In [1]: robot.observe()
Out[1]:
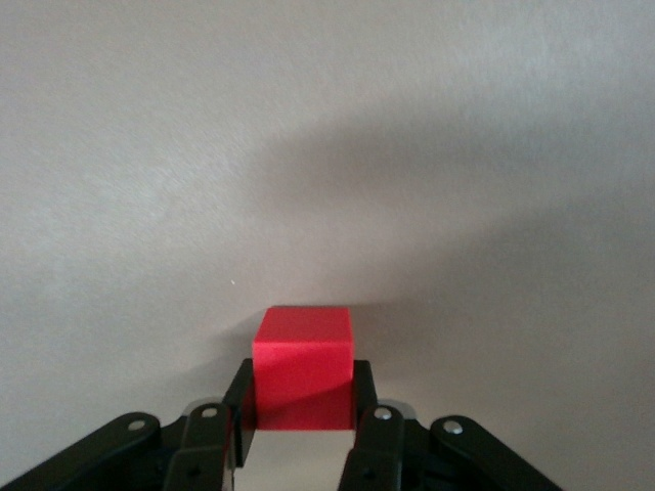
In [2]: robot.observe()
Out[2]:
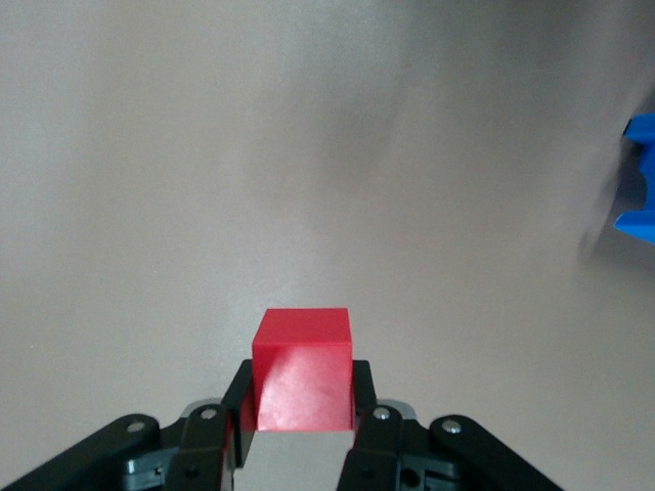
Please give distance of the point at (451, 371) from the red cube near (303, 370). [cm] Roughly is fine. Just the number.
25
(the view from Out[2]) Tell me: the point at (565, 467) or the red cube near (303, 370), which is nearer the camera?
red cube near (303, 370)
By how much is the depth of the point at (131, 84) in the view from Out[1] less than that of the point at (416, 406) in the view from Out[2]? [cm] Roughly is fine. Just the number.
20
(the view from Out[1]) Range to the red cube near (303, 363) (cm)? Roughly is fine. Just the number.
14
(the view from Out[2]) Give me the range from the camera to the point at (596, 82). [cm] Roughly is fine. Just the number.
30
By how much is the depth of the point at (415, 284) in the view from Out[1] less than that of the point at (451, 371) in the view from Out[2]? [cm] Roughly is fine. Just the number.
18
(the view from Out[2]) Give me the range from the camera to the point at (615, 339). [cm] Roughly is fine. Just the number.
35
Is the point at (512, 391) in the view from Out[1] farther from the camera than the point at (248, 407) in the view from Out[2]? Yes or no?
yes
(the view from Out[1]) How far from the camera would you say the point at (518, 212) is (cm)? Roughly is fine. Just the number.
17
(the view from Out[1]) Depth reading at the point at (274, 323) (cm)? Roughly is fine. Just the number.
15
